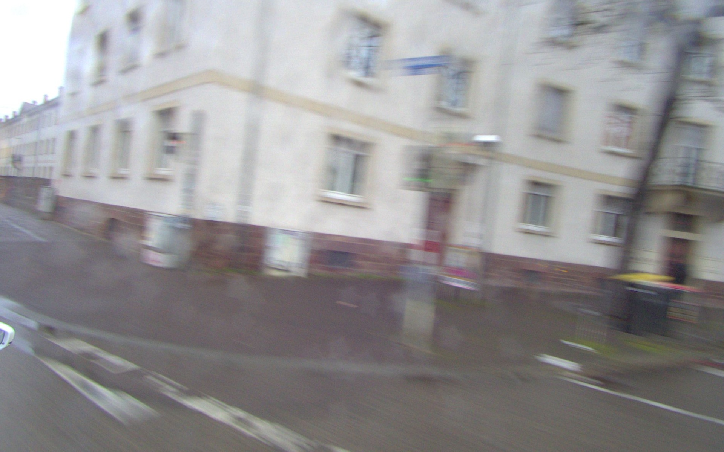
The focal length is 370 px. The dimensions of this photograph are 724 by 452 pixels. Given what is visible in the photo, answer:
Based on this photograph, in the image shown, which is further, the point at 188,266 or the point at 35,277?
the point at 188,266

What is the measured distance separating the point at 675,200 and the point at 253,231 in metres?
13.8

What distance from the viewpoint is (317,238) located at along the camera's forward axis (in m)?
9.25

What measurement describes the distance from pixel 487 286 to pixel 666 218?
7.79 m

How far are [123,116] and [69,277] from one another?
6.06 m

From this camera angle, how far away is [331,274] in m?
9.39

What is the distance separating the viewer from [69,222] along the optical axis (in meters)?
13.6

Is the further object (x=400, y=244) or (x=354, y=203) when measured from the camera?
(x=400, y=244)

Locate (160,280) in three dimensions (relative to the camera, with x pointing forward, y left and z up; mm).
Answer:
(6933, 3779, -800)

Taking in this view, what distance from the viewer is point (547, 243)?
12350 mm

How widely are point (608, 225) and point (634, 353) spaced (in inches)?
330

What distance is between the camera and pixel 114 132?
36.5 ft

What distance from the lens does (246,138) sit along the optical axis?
8.23 meters

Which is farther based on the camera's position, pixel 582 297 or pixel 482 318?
pixel 582 297

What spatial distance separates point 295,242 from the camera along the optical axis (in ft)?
28.3

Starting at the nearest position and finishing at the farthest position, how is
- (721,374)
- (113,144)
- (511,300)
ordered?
1. (721,374)
2. (511,300)
3. (113,144)

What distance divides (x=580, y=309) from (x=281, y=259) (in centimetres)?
736

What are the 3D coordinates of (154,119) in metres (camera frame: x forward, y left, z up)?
(9.43, 5.31, 2.85)

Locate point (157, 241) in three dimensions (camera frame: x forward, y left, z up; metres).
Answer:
(8.04, 4.46, -0.12)

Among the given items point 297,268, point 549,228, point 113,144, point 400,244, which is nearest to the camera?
point 297,268

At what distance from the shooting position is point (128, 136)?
446 inches

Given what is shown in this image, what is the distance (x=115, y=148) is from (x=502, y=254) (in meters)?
12.2

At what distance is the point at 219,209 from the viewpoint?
312 inches
